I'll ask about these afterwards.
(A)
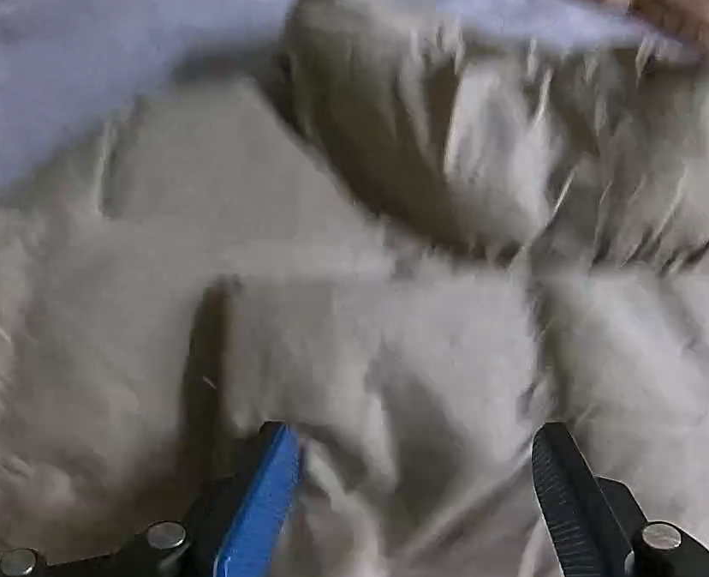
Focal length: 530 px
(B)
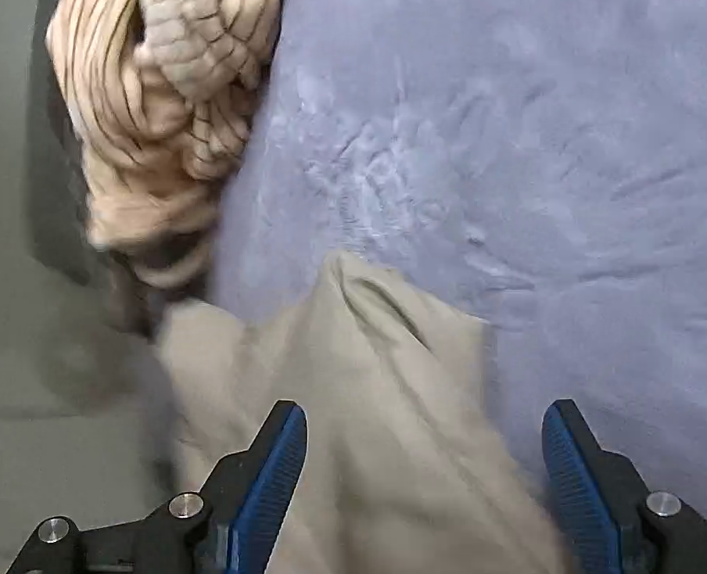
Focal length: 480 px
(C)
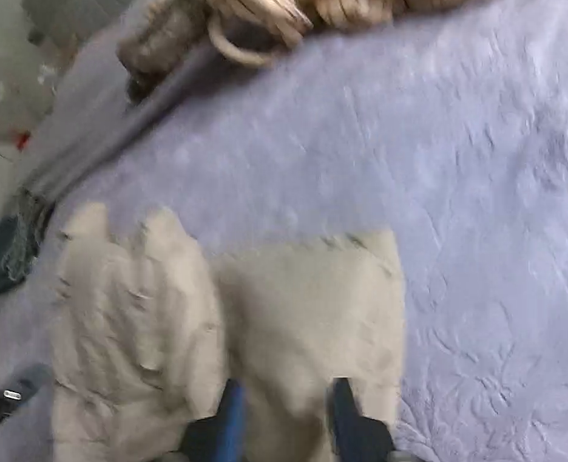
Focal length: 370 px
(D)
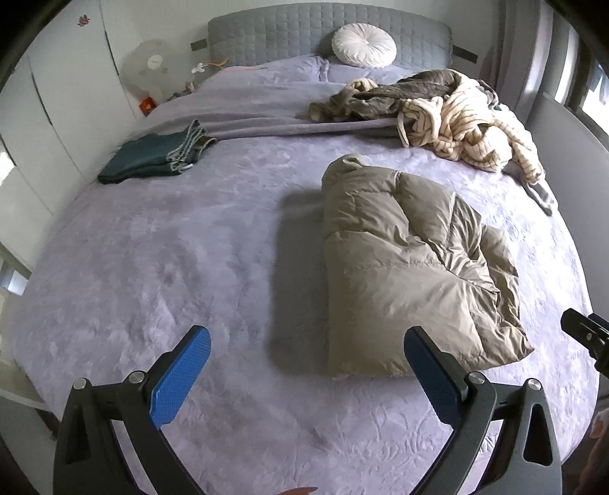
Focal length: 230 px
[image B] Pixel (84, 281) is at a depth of 174.0cm.
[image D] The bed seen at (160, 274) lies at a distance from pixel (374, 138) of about 63.6cm.
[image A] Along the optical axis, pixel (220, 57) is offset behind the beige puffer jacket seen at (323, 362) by 9.7cm.
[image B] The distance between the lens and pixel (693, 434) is 8.7cm.
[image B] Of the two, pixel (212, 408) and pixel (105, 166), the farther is pixel (105, 166).
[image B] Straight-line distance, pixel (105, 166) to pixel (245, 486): 46.4cm.
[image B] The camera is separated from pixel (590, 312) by 11.2cm.
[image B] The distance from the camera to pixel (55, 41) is 40.2cm.
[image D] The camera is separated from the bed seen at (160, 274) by 36.5cm.
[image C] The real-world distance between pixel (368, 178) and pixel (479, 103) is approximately 11.8cm.
